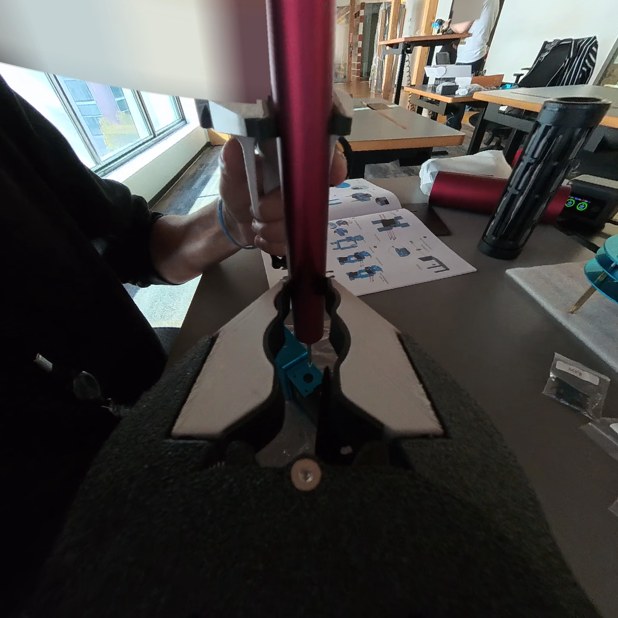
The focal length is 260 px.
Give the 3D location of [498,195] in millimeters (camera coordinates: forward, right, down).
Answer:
(450, 330, -196)

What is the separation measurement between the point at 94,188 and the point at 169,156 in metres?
3.396

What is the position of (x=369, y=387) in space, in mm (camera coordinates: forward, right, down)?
(74, 17, 22)

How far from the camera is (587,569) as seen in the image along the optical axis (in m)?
0.153

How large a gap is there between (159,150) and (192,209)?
103.1cm

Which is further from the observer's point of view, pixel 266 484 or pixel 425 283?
pixel 425 283

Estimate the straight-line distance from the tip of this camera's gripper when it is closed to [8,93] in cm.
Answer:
31.6

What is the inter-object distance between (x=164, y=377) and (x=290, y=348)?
13.6 cm

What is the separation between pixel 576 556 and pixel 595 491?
0.159 ft

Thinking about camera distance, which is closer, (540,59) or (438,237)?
(438,237)

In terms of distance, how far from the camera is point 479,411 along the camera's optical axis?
6.8 centimetres

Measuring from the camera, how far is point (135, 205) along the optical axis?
35.5cm

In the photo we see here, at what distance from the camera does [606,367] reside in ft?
0.811

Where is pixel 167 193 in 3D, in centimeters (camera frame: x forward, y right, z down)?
(280.7, -152.8, -124.6)

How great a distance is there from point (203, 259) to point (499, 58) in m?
7.537

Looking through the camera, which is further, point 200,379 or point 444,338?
point 444,338

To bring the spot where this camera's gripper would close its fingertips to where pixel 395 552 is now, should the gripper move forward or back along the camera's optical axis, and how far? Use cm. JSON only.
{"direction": "back", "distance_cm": 11.0}

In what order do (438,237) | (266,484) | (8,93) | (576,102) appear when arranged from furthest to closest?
(438,237) → (576,102) → (8,93) → (266,484)

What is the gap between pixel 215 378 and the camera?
77 mm

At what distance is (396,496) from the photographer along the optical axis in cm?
4.8

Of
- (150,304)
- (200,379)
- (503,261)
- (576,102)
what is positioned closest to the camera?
(200,379)

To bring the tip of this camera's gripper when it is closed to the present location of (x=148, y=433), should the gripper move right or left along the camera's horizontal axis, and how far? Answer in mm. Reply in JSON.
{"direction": "left", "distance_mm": 38}

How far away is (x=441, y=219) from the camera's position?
47.7 centimetres

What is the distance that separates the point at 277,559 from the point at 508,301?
37.7 cm

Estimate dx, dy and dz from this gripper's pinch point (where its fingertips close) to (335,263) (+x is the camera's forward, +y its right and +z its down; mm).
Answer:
(238, 41, -53)

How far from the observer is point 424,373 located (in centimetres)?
7.9

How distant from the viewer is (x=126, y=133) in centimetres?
274.3
